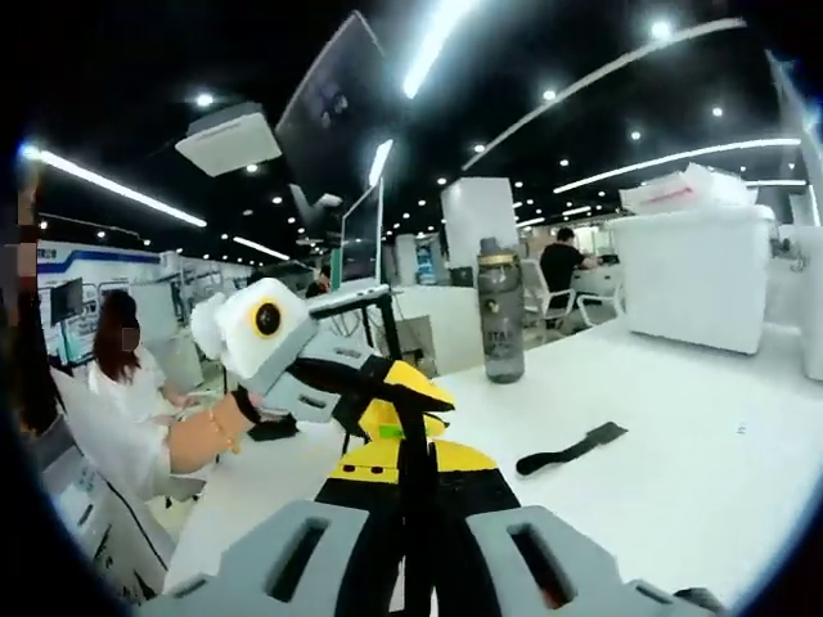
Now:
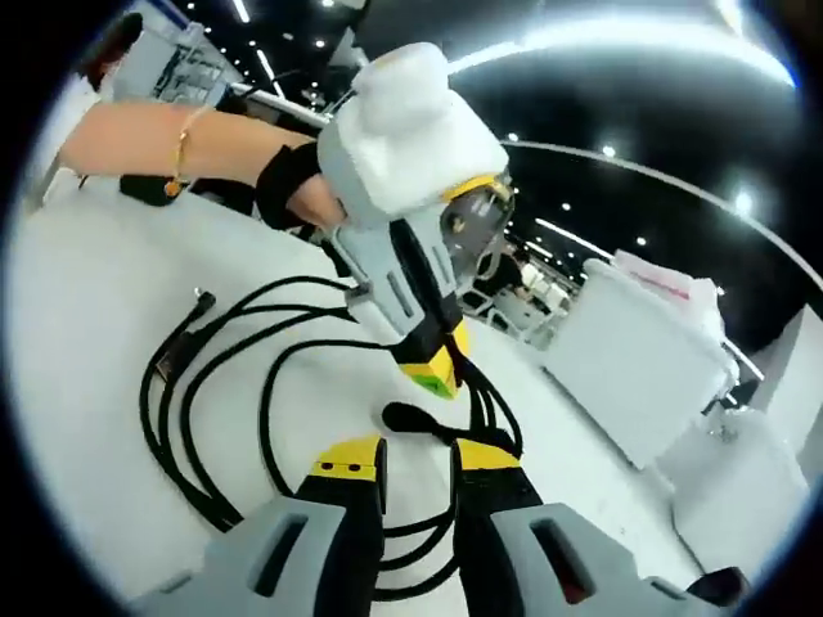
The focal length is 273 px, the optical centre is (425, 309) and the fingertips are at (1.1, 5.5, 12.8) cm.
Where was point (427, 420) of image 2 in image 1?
[542, 458]
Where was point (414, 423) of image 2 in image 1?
[537, 464]
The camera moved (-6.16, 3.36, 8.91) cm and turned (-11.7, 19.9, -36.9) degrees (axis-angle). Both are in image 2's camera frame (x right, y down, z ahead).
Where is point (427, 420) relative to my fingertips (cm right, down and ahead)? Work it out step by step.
Same point in image 1: (542, 458)
Lens distortion: noticeable, but triangulation still works here
With the camera's turn undone = (542, 458) rotated by (11.7, -19.9, 36.9) degrees = (360, 399)
Shift in x = 360 - 427 = -67 px
Pixels from centre = 360 - 425 = -65 px
Depth = (focal length * move right - pixels from centre * move ahead) / shift = (273 * (-6.16) - (-65) * 8.91) / (-67) = (-1681.68 - (-579.15)) / (-67) = -1102.53 / (-67) = 16.5 cm
Right of the camera ~ 0.1 cm
Down from the camera ~ 7.1 cm
Offset = (right, down, depth) - fingertips = (0.1, 7.1, 16.5) - (1.1, 5.5, 12.8) = (-1.0, 1.6, 3.7) cm
Between the fingers? no
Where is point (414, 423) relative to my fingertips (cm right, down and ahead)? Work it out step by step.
Same point in image 1: (537, 464)
Lens distortion: noticeable, but triangulation still works here
With the camera's turn undone = (537, 464) rotated by (11.7, -19.9, 36.9) degrees = (353, 401)
Shift in x = 353 - 414 = -61 px
Pixels from centre = 353 - 425 = -72 px
Depth = (focal length * move right - pixels from centre * move ahead) / shift = (273 * (-6.16) - (-72) * 8.91) / (-61) = (-1681.68 - (-641.52)) / (-61) = -1040.16 / (-61) = 17.1 cm
Right of the camera ~ -0.7 cm
Down from the camera ~ 7.6 cm
Offset = (right, down, depth) - fingertips = (-0.7, 7.6, 17.1) - (1.1, 5.5, 12.8) = (-1.8, 2.1, 4.3) cm
Between the fingers? no
